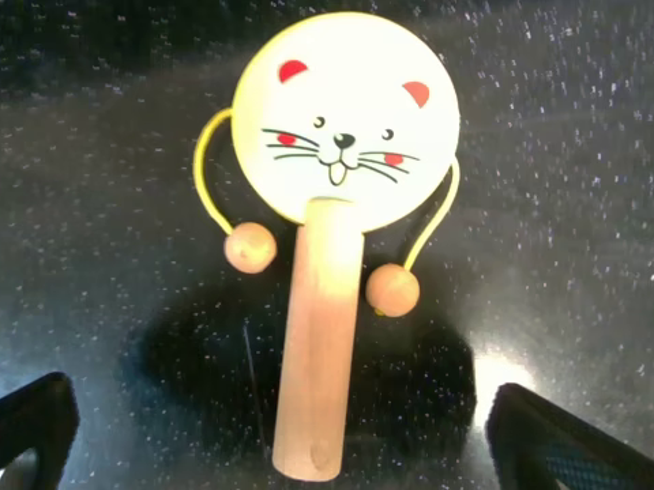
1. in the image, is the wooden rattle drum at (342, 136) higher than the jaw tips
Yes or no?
Yes.
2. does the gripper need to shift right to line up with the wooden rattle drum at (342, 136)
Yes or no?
Yes.
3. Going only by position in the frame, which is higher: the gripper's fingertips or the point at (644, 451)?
The gripper's fingertips.
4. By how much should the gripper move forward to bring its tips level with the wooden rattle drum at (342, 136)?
Around 0.026 meters.
